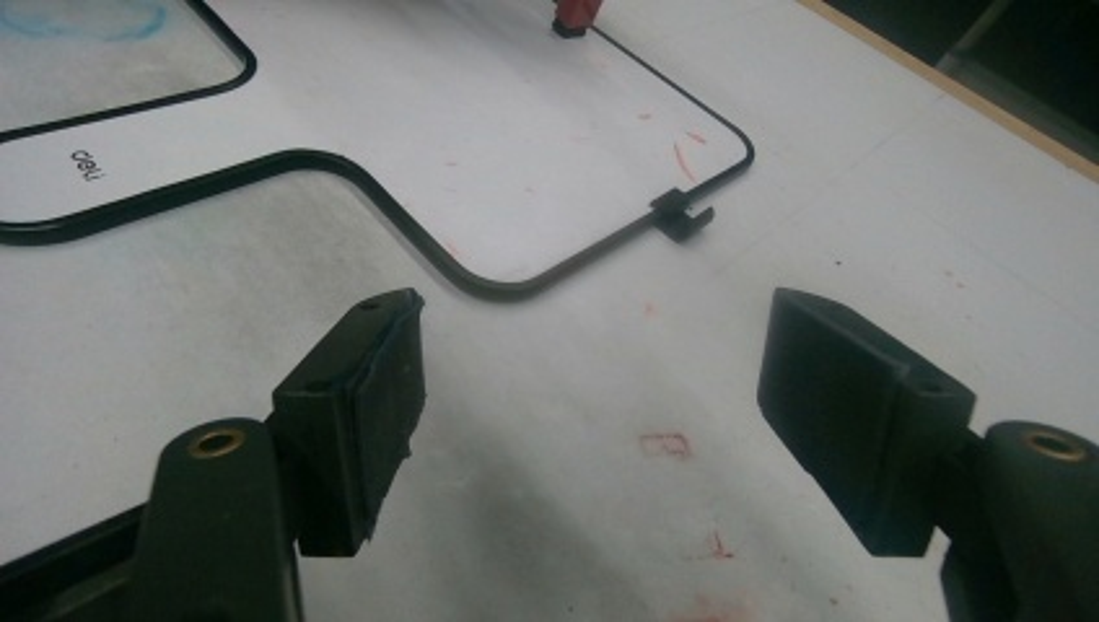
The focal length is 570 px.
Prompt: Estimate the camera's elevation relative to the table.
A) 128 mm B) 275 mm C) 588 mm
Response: A

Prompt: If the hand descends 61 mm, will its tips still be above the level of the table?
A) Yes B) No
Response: B

